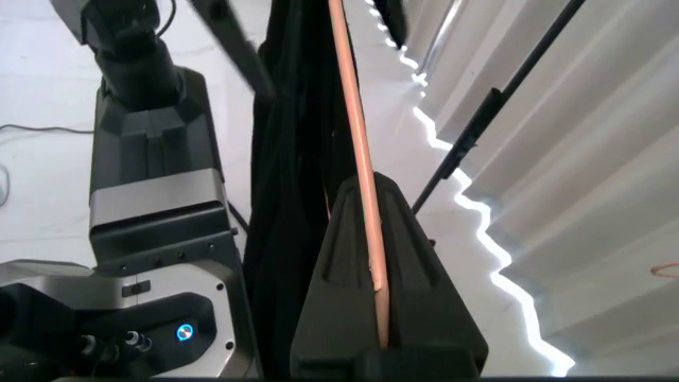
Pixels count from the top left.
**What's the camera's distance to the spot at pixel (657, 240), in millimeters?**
969 mm

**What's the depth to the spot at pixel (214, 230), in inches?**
16.0 in

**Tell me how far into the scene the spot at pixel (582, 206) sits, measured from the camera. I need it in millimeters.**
1163 mm

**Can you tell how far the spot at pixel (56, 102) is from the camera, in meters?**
1.253 m

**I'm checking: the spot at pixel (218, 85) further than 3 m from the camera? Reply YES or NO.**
NO

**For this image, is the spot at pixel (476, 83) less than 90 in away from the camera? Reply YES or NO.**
YES

